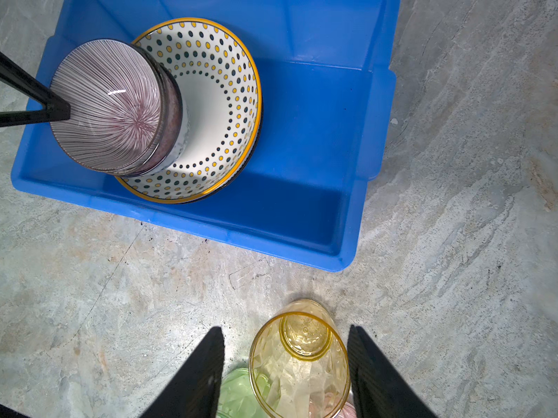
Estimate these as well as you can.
**Question:** Which is nearer to the camera, would you say: the surface at 36,39 or the surface at 91,72?
**Answer:** surface at 91,72

**Question:** Where along the depth axis is the surface at 275,184, counting from the camera? Answer in cm. Leave out the unit.
**Answer:** 29.9

**Question:** does the camera sit more than 54 centimetres from the surface at 153,94
True or false?
**Answer:** False.

**Question:** Pick the nearer of the surface at 6,274 and the surface at 212,42.
**Answer:** surface at 212,42

**Question:** If I'm looking through this camera, how far away is the surface at 40,327? Answer in cm. Leave out the unit.
**Answer:** 34.5

**Question:** If you stretched a string from the surface at 275,184 straight to the surface at 91,72, how long would it be? Answer in cm. Leave out the unit.
**Answer:** 21.4

